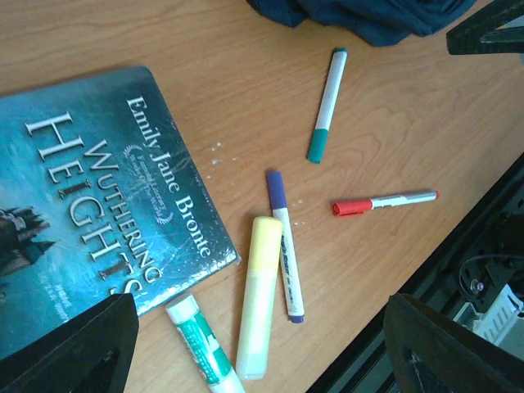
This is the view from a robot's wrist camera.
### If a flashlight at the red-capped marker @ [346, 208] were aimed straight at the yellow glue stick @ [266, 235], which way across the photo would its beam point, right or left?
left

### Which side should I shove the book @ [108, 212] from, left or right, so it slides out of the frame across the closer side edge?
right

### If the red-capped marker @ [346, 208] were turned to face toward the book @ [108, 212], which way would it face in the image, left or right?
left

### With only the camera's flash lighting them and equally reflective surfaces, which should I tell someone will look brighter, the red-capped marker @ [346, 208] or the book @ [108, 212]?
the book

### Would it be accurate to say the red-capped marker @ [346, 208] is farther from the camera than the book @ [108, 212]?
yes

